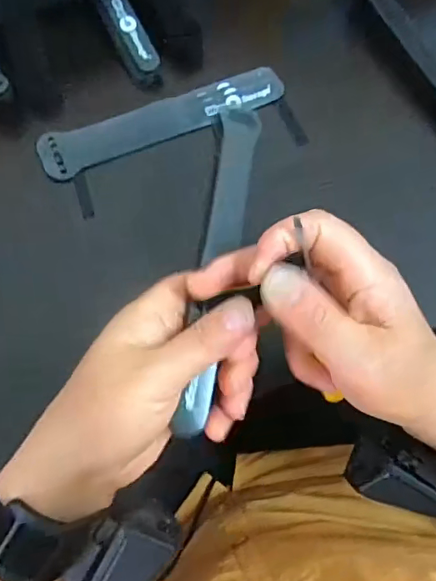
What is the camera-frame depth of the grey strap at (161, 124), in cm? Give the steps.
Opposite edges: (39, 160), (284, 85)
Real size across the view ≈ 21.0 cm
Size in pixels = √((284 − 39)² + (160 − 85)²) = 256 px
Focal length ≈ 530 px
Distance = focal length × real size ÷ size in pixels = 530 × 21.0 ÷ 256 = 43.5 cm
